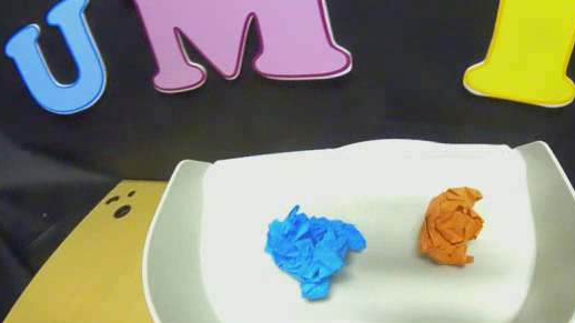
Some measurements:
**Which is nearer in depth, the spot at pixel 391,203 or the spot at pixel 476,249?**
The spot at pixel 476,249

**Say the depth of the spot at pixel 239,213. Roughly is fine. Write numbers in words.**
Eighteen centimetres

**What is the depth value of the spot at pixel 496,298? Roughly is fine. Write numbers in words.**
Twelve centimetres

